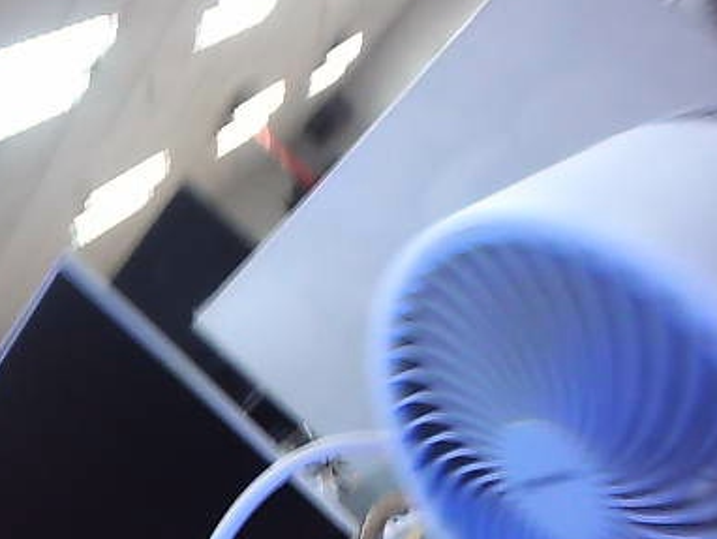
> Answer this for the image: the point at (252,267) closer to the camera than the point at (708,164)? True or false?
False.
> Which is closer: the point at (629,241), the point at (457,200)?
The closer one is the point at (629,241).
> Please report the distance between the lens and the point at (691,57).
It's 77.3 centimeters away.
